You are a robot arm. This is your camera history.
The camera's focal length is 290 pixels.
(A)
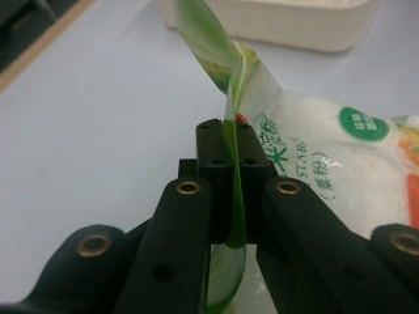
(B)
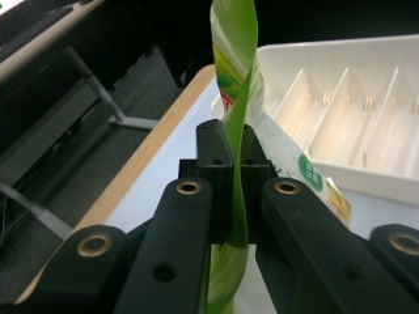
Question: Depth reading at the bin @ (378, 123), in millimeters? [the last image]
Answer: 321 mm

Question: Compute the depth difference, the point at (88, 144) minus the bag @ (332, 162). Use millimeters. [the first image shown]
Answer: 83 mm

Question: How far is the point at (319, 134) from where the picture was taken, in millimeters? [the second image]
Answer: 330 mm

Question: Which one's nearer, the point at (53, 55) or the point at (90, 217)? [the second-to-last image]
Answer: the point at (90, 217)

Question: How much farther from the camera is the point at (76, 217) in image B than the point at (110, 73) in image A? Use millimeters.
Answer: 1205 mm

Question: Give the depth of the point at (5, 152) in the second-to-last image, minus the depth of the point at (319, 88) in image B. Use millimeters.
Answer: -92 mm

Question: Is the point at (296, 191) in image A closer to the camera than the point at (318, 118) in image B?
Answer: yes

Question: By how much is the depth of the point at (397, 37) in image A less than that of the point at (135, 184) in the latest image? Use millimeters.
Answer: 172 mm

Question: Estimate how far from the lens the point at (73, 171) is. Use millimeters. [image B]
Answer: 1843 mm

